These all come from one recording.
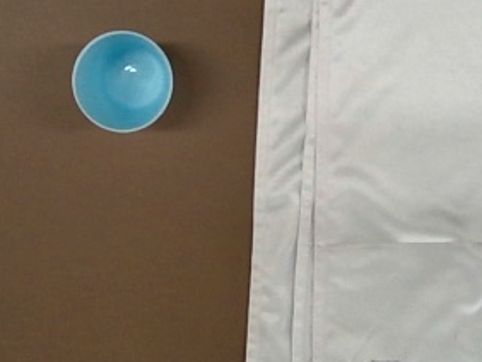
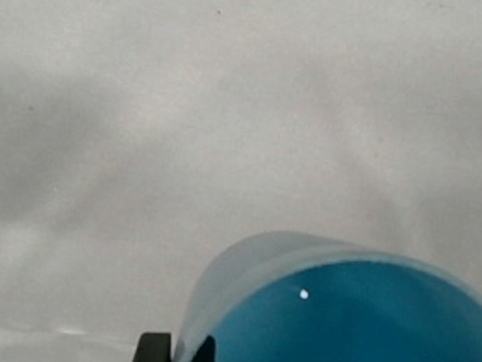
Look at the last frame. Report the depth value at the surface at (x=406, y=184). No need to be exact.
35 centimeters.

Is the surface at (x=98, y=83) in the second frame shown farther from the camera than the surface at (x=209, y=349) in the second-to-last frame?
Nope.

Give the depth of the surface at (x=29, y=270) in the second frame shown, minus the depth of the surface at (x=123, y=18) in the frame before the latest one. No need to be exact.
-22 centimeters.

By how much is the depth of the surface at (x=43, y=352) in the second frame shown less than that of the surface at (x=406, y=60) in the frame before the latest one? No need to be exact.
22 centimeters.

